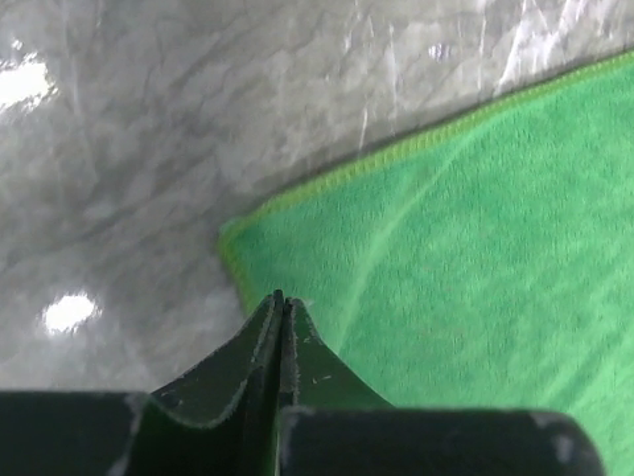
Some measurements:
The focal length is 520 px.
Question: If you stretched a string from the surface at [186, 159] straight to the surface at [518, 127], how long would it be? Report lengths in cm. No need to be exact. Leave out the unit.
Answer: 13

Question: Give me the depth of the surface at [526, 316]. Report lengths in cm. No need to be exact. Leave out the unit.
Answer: 24

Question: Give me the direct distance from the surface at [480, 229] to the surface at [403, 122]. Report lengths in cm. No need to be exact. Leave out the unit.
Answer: 6

